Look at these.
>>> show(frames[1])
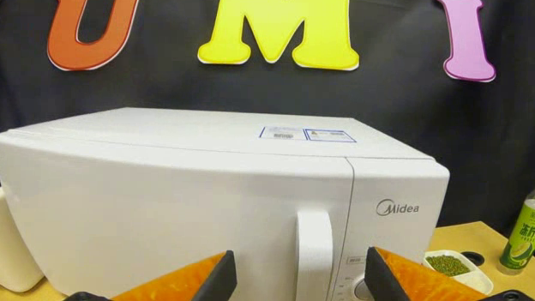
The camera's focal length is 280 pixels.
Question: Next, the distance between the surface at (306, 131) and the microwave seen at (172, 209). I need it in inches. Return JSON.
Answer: {"answer_in": 6}

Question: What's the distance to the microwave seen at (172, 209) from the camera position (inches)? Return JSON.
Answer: {"answer_in": 7}

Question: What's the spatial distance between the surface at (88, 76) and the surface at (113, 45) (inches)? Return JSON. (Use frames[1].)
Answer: {"answer_in": 4}

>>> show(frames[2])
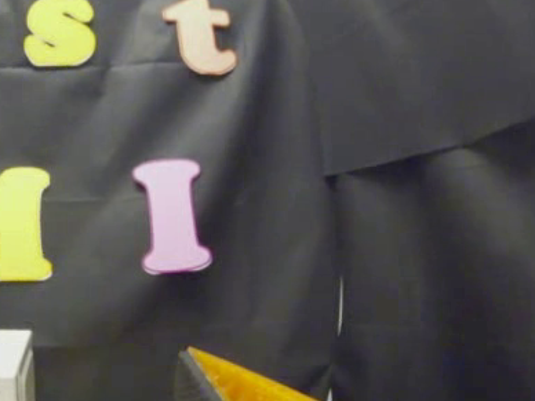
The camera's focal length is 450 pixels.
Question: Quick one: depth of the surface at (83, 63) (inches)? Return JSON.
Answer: {"answer_in": 42}

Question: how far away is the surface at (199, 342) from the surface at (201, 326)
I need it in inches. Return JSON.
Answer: {"answer_in": 2}

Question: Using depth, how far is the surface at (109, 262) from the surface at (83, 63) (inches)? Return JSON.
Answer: {"answer_in": 24}

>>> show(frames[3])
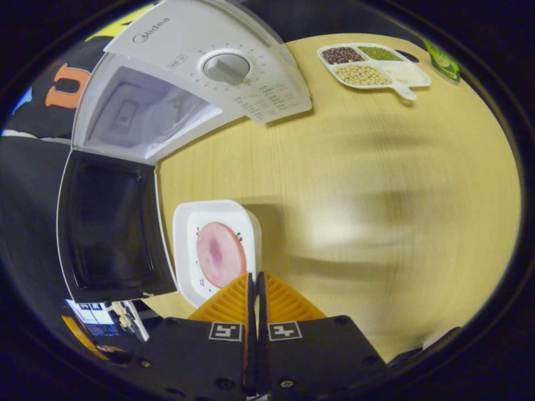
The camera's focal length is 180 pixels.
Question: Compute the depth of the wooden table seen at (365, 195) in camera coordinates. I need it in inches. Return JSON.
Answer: {"answer_in": 7}

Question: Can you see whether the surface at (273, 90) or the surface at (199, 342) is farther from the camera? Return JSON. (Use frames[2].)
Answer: {"answer": "surface at (273, 90)"}

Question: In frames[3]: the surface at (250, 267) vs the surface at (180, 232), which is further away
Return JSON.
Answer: {"answer": "surface at (180, 232)"}

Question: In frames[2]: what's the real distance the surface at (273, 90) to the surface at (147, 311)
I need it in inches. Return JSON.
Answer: {"answer_in": 31}

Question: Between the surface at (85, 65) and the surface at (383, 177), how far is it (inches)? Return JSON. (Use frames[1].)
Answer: {"answer_in": 27}

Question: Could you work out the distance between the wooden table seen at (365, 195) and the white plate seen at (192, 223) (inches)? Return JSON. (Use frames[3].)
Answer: {"answer_in": 9}

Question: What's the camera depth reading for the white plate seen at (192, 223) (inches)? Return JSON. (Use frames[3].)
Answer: {"answer_in": 9}

